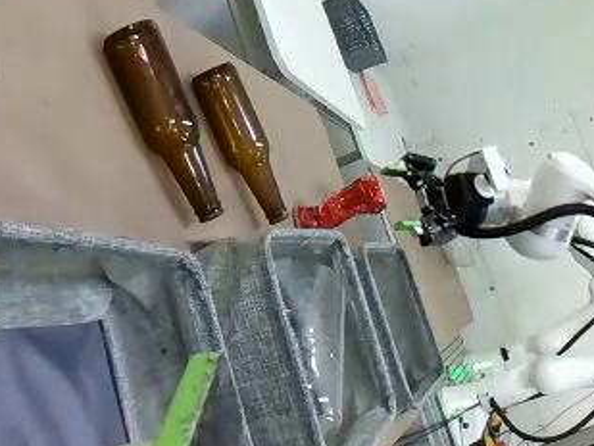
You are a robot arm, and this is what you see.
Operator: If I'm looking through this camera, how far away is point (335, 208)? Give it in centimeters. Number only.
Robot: 95
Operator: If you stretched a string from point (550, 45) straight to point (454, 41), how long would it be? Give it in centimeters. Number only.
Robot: 53
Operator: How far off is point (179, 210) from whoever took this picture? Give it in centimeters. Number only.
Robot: 65
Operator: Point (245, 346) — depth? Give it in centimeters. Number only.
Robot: 53
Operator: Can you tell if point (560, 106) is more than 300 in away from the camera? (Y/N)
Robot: N.
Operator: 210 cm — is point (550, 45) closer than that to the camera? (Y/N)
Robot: N.
